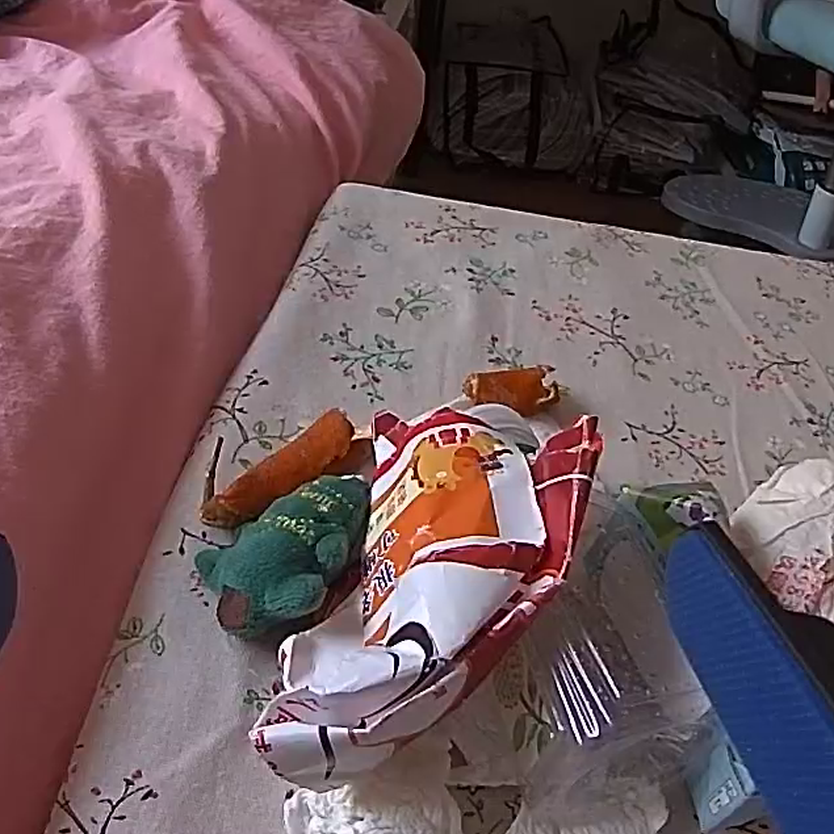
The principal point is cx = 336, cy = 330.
camera frame is x right, y up, z forward. where is the green plush toy, in mm?
-19, -85, 253
